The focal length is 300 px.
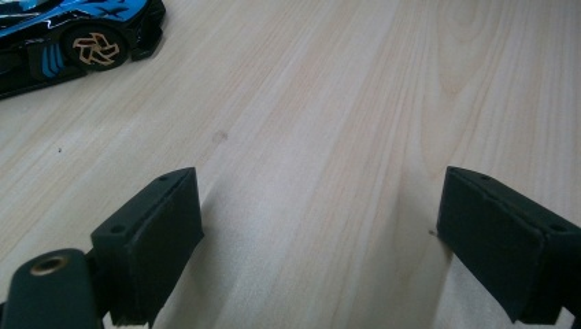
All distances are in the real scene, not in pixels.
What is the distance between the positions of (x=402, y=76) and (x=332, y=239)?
0.08 m

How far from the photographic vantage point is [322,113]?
12.5 centimetres

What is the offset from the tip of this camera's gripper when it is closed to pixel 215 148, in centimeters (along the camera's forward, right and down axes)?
(0.3, -3.9, -1.4)

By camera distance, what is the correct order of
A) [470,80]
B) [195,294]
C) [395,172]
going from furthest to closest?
[470,80], [395,172], [195,294]

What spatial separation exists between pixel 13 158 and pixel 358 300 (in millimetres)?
137

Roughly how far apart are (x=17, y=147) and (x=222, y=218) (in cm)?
8.8

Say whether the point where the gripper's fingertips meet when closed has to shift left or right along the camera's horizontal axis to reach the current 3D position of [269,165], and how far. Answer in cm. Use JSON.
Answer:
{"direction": "left", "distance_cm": 1.8}

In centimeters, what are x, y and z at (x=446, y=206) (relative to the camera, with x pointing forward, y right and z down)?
(8.6, 4.5, 1.2)

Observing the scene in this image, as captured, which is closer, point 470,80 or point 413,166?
point 413,166

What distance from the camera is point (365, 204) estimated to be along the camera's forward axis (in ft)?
0.35

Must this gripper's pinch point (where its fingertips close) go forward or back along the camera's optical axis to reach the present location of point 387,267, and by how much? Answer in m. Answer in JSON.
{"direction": "back", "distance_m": 0.018}

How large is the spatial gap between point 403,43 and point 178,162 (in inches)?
4.69

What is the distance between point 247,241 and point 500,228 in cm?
7.1

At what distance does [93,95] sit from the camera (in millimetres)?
128

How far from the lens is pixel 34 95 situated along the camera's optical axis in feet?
0.42

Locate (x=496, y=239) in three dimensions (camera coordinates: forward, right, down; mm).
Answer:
(68, 47, 17)

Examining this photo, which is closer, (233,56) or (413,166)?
(413,166)

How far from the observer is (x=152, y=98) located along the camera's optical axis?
128 mm

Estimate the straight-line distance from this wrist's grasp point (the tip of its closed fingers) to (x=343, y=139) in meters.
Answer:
0.02

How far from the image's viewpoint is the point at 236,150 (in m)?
0.12

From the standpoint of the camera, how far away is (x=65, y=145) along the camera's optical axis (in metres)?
0.12

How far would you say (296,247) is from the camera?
0.323ft

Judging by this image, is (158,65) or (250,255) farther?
(158,65)

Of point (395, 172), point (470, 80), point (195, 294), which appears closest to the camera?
point (195, 294)

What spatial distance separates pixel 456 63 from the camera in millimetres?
139

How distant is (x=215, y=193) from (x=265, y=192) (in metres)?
0.02

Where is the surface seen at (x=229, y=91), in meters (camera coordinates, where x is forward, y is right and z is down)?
(0.130, -0.027, -0.032)
